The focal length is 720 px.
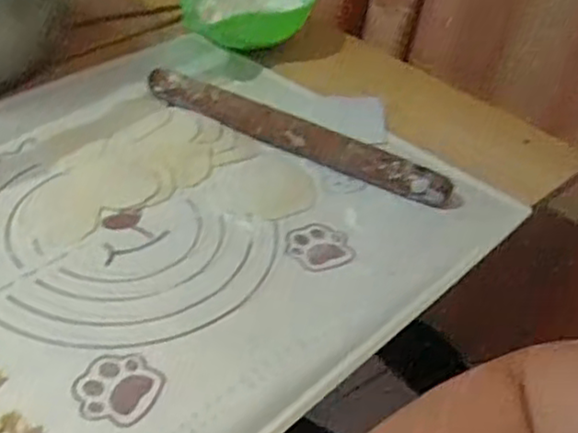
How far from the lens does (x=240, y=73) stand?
742mm

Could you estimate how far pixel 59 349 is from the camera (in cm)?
42.7

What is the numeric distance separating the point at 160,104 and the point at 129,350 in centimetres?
27.5

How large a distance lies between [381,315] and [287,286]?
6.6 cm

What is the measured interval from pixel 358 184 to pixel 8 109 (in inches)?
12.20

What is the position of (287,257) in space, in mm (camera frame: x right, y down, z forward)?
(-1, 30, 519)

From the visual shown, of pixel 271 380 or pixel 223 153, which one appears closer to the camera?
pixel 271 380

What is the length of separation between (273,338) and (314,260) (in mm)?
82

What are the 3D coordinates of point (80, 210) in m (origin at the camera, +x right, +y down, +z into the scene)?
(-0.153, -0.004, 0.520)

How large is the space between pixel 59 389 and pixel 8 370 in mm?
34

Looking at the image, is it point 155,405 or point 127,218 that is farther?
point 127,218

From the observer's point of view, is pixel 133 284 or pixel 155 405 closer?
pixel 155 405

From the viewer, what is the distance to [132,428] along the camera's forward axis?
392 millimetres

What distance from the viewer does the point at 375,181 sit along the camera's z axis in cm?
58.4

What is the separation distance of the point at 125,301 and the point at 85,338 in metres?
0.040

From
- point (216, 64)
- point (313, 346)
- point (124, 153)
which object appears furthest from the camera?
point (216, 64)

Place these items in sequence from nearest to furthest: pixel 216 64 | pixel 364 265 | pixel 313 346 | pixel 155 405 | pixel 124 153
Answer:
pixel 155 405 → pixel 313 346 → pixel 364 265 → pixel 124 153 → pixel 216 64

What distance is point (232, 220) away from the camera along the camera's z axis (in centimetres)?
53.8

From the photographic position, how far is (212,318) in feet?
1.514

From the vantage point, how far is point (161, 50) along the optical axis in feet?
2.435

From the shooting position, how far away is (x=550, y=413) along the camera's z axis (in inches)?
14.24

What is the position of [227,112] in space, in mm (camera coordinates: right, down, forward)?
(-52, -89, 613)

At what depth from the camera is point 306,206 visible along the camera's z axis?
1.843 feet
